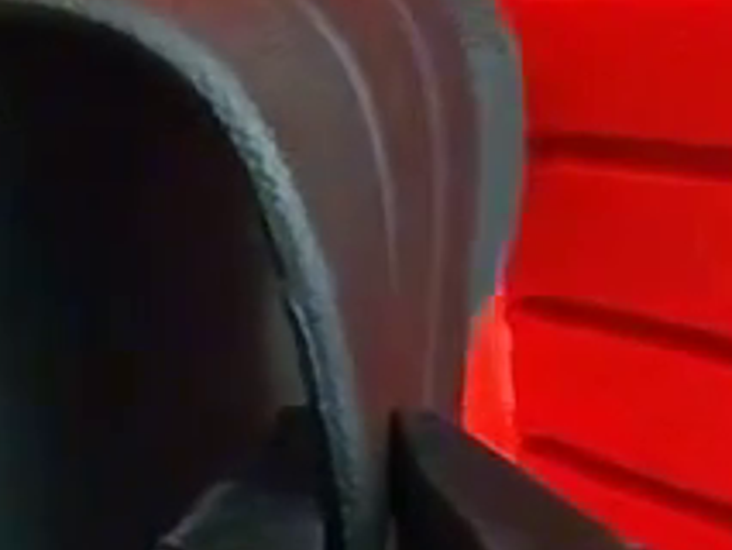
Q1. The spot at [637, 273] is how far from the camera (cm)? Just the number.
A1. 20.2

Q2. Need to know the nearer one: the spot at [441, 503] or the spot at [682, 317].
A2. spot at [441, 503]

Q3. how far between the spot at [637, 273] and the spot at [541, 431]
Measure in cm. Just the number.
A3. 4.4

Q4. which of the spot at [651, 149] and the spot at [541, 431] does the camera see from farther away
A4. spot at [541, 431]

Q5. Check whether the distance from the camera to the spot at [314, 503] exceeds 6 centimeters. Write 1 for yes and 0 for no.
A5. 1

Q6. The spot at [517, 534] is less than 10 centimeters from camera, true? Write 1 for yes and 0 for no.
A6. 1

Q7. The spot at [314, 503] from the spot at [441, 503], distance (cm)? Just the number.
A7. 1.0

